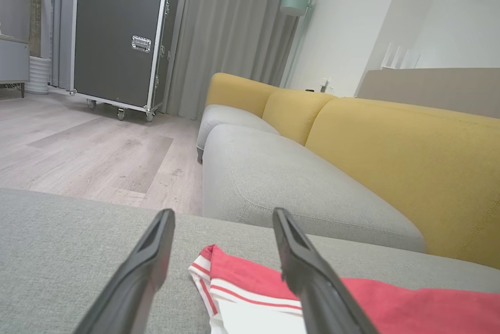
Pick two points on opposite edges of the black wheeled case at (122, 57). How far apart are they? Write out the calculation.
True size ≈ 71.1 cm
Opposite edges: (74, 54), (159, 61)
Apparent size = √((159 − 74)² + (61 − 54)²) = 85 px
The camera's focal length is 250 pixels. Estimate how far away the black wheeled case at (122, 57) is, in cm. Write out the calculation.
Depth = focal length × true size / apparent size = 250 × 71.1 / 85 = 209.1 cm
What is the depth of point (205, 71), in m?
3.165
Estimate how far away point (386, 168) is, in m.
0.897
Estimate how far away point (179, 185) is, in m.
1.350
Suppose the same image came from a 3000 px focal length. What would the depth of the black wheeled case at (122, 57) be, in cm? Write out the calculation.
Depth = focal length × true size / apparent size = 3000 × 71.1 / 85 = 2509.4 cm
